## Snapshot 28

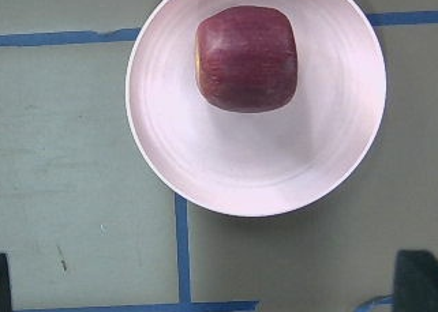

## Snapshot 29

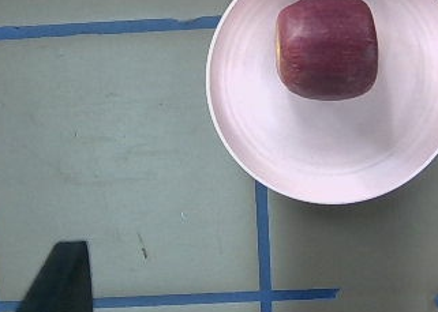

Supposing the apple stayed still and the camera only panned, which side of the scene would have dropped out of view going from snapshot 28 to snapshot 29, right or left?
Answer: right
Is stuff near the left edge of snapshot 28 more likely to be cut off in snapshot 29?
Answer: no
